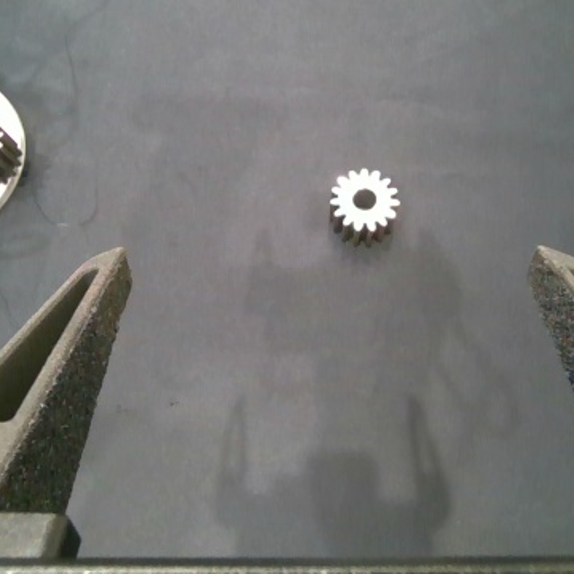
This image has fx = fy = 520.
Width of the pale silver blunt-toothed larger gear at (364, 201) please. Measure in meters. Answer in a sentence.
From the image, the width of the pale silver blunt-toothed larger gear at (364, 201) is estimated at 0.039 m.
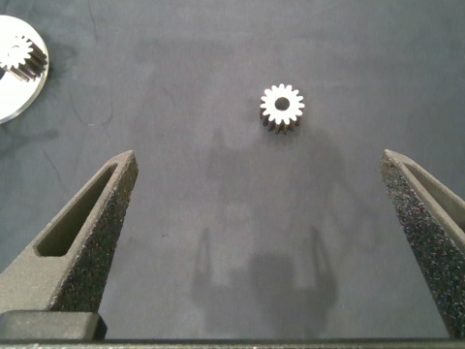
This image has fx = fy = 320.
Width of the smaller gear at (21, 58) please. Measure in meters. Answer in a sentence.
From the image, the width of the smaller gear at (21, 58) is estimated at 0.040 m.
